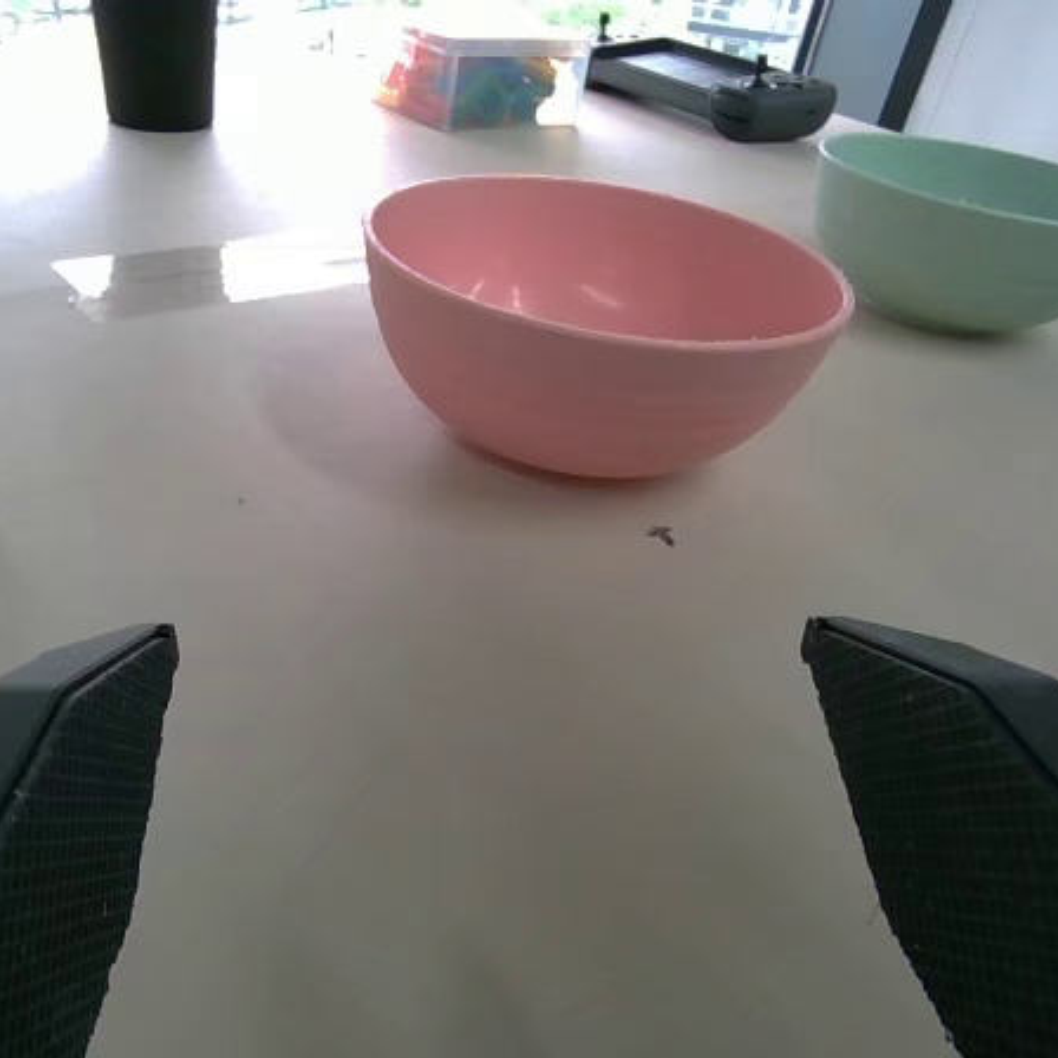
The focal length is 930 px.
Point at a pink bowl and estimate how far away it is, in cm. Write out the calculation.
Location: (537, 364)
Endpoints: (370, 288), (811, 371)
Size in the image = √((811 - 370)² + (371 - 288)²) = 449 px
True size ≈ 11.0 cm
Distance from the camera = focal length × true size / size in the image = 930 × 11.0 / 449 = 22.8 cm
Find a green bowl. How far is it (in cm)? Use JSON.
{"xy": [952, 234], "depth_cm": 33.1}
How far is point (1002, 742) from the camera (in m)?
0.071
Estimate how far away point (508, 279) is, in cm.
30.5
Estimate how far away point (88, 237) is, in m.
0.367
